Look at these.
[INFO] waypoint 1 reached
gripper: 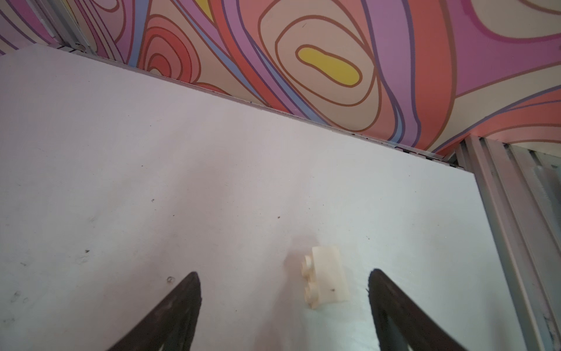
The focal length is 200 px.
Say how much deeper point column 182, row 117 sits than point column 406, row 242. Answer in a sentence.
The additional distance from the camera to point column 182, row 117, beyond point column 406, row 242, is 81 millimeters.
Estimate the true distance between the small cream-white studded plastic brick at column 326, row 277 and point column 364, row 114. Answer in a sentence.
In the real scene, the small cream-white studded plastic brick at column 326, row 277 and point column 364, row 114 are separated by 250 millimeters, point to point.
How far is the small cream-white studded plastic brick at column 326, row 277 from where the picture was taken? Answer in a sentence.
From the lens, the small cream-white studded plastic brick at column 326, row 277 is about 126 millimeters away.
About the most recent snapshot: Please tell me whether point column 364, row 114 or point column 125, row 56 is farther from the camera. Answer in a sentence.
Between point column 364, row 114 and point column 125, row 56, the object deeper in the scene is point column 125, row 56.
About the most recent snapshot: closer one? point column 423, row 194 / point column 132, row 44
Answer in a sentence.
Of the two, point column 423, row 194 and point column 132, row 44, the one nearest the camera is point column 423, row 194.
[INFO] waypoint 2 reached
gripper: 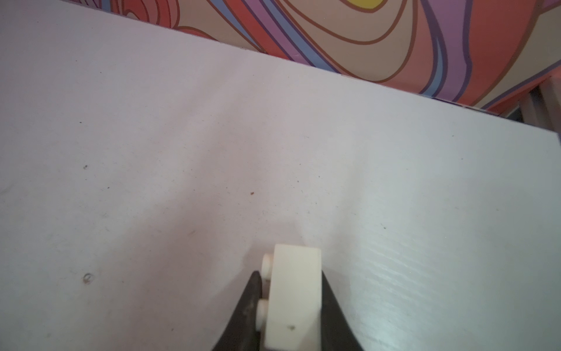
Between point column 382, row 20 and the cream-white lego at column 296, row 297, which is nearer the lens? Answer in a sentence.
Comparing the cream-white lego at column 296, row 297 and point column 382, row 20, the smaller distance from the camera belongs to the cream-white lego at column 296, row 297.
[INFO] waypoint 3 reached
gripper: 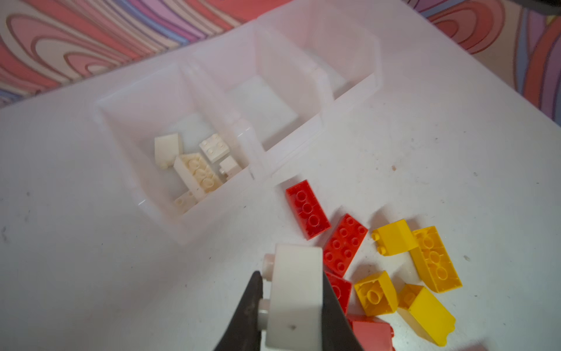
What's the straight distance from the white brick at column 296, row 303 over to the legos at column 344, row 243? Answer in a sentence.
A straight line from the white brick at column 296, row 303 to the legos at column 344, row 243 would be 184 millimeters long.
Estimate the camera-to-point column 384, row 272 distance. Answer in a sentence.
The depth of point column 384, row 272 is 227 millimeters.
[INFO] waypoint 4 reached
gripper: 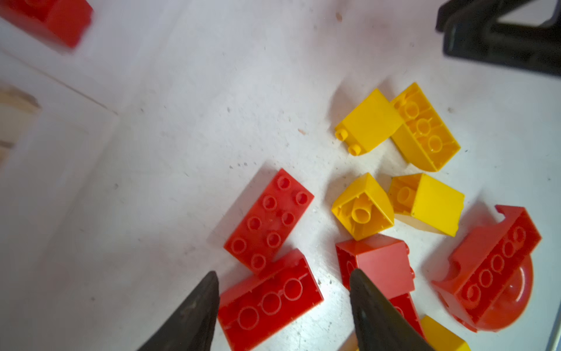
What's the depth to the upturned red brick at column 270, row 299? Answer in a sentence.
The distance from the camera to the upturned red brick at column 270, row 299 is 130 millimeters.
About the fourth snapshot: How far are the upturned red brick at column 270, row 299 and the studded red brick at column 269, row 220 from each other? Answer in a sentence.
The real-world distance between the upturned red brick at column 270, row 299 and the studded red brick at column 269, row 220 is approximately 48 millimeters.
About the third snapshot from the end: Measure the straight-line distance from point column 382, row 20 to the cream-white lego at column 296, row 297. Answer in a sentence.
Taking depth into account, point column 382, row 20 and the cream-white lego at column 296, row 297 are 245 millimeters apart.
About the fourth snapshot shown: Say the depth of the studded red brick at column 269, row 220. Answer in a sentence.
In camera coordinates, the studded red brick at column 269, row 220 has a depth of 136 millimeters.
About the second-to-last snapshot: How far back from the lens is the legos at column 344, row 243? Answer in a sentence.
From where the picture was taken, the legos at column 344, row 243 is about 237 millimeters away.
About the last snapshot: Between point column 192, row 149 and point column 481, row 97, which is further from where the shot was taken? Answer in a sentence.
Of point column 481, row 97 and point column 192, row 149, the one farther from the camera is point column 481, row 97.
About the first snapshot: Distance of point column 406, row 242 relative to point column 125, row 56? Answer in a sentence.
The distance of point column 125, row 56 from point column 406, row 242 is about 555 millimeters.
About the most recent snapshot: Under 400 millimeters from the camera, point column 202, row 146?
yes
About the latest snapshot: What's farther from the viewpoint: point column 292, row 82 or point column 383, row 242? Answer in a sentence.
As for point column 292, row 82 and point column 383, row 242, the farther away is point column 292, row 82.
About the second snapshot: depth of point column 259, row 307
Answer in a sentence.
Seen from the camera, point column 259, row 307 lies at a depth of 74 millimeters.
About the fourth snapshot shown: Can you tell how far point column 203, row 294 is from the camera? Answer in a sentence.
Along the camera's viewing axis, point column 203, row 294 is 77 millimeters out.
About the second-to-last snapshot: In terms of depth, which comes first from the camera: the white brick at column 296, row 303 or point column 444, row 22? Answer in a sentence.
Of the white brick at column 296, row 303 and point column 444, row 22, the camera is closer to the white brick at column 296, row 303.
